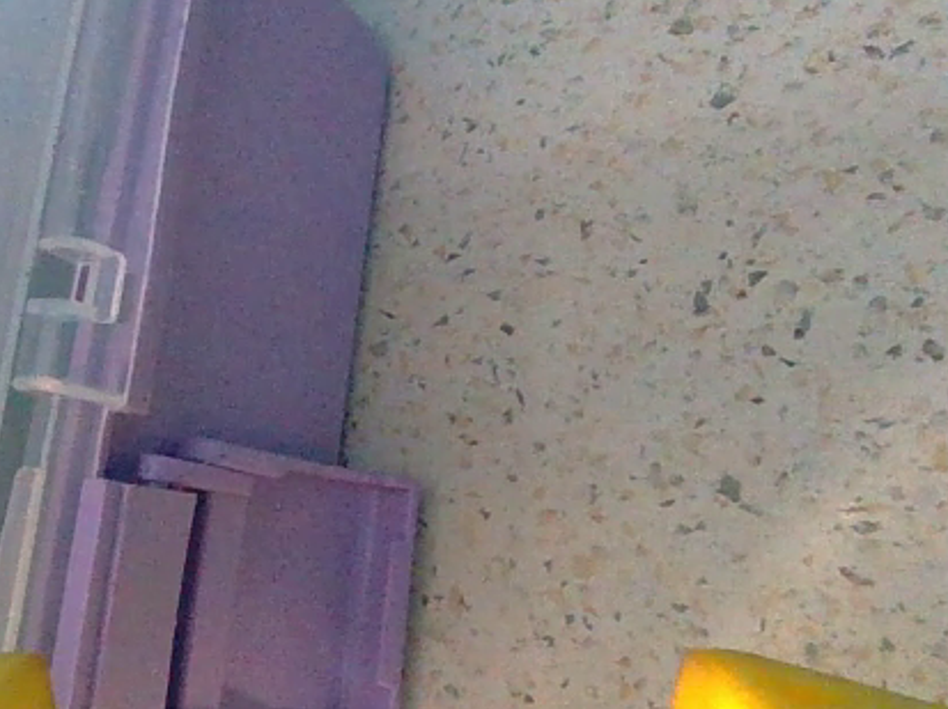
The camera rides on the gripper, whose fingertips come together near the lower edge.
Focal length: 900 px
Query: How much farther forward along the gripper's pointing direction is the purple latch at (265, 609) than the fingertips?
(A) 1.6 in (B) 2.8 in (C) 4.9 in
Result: (A) 1.6 in
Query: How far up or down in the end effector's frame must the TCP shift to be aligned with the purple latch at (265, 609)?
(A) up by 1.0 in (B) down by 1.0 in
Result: (B) down by 1.0 in
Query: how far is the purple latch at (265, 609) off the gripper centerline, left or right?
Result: Left by 0.6 in
